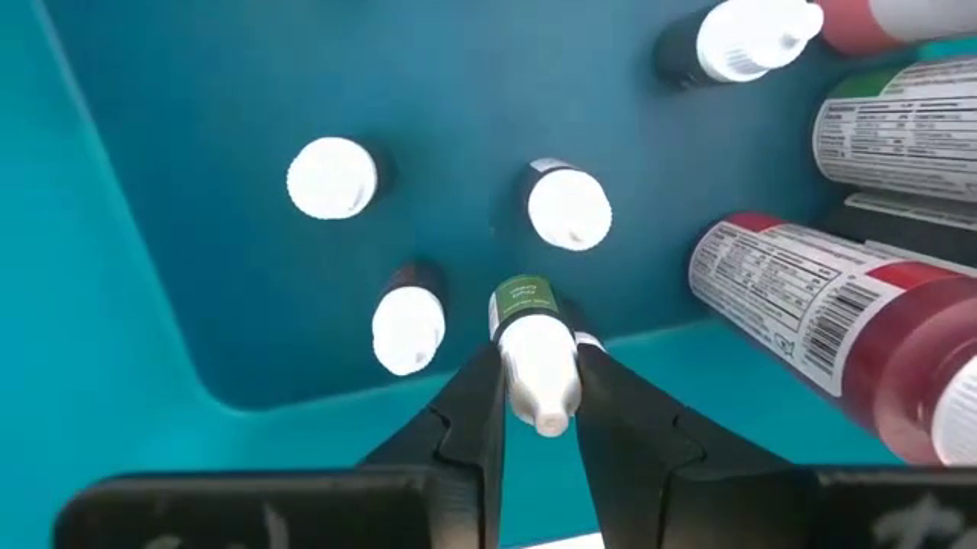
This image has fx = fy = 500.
[INFO] nearer of the pale ribbed cap at <948, 432> and the white cap at <330, 180>: the pale ribbed cap
[INFO] the white cap at <330, 180> breadth: 1.9 cm
[INFO] distance the white cap at <330, 180> to the pale ribbed cap at <948, 432>: 12.0 cm
